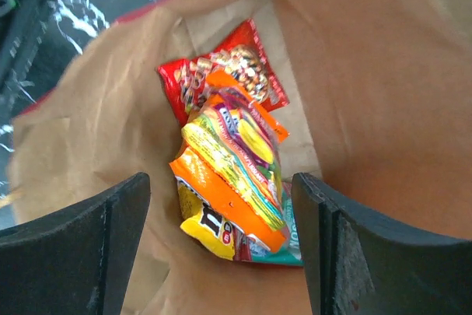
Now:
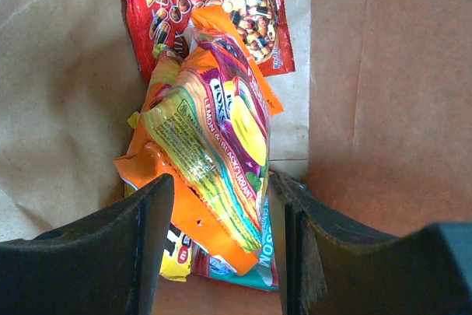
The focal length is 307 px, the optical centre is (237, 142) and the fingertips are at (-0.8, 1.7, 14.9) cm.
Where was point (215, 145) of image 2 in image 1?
[229, 146]
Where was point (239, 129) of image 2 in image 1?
[246, 139]
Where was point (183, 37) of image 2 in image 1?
[203, 96]
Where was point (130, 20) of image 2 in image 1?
[167, 93]
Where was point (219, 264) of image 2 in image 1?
[257, 247]
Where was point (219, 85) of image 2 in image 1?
[226, 111]
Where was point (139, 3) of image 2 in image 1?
[172, 81]
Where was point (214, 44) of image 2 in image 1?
[220, 91]
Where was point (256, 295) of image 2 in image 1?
[291, 272]
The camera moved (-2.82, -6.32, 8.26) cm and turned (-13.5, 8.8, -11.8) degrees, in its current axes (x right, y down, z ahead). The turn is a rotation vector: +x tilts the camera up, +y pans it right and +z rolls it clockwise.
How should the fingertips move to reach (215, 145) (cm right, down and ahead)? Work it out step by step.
In image 1: (229, 146)
Lens distortion: small
With the camera's turn undone = (229, 146) rotated by (13.5, -8.8, 11.8) degrees = (188, 66)
Parallax in y = 66 - 145 = -79 px
Pixels from centre = 66 - 142 = -76 px
Depth = (focal length * move down - pixels from centre * move ahead) / parallax = (307 * (-6.32) - (-76) * 8.26) / (-79) = (-1940.24 - (-627.76)) / (-79) = -1312.48 / (-79) = 16.6 cm
Right of the camera = (x - centre x) * depth / focal length = (215 - 237) * 16.6 / 307 = -1.2 cm
Down from the camera = (y - centre y) * depth / focal length = (145 - 142) * 16.6 / 307 = 0.2 cm
From the fingertips = (right, down, depth) - fingertips = (-1.2, 0.2, 16.6) - (-0.8, 1.7, 14.9) = (-0.4, -1.5, 1.7) cm
Is that point where the fingertips would close? no
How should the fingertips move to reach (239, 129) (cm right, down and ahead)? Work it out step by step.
In image 1: (246, 139)
Lens distortion: small
With the camera's turn undone = (246, 139) rotated by (13.5, -8.8, 11.8) degrees = (206, 62)
Parallax in y = 62 - 129 = -67 px
Pixels from centre = 62 - 142 = -80 px
Depth = (focal length * move down - pixels from centre * move ahead) / parallax = (307 * (-6.32) - (-80) * 8.26) / (-67) = (-1940.24 - (-660.8)) / (-67) = -1279.44 / (-67) = 19.1 cm
Right of the camera = (x - centre x) * depth / focal length = (239 - 237) * 19.1 / 307 = 0.1 cm
Down from the camera = (y - centre y) * depth / focal length = (129 - 142) * 19.1 / 307 = -0.8 cm
From the fingertips = (right, down, depth) - fingertips = (0.1, -0.8, 19.1) - (-0.8, 1.7, 14.9) = (0.9, -2.5, 4.2) cm
Is that point where the fingertips would close? no
